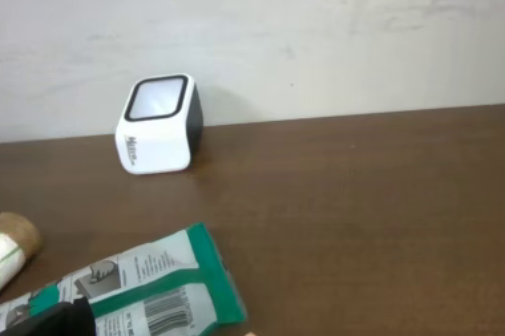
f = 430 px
the small barcode at column 168, row 306 - width (cm):
3
distance camera to the small barcode at column 168, row 306 (cm):
32
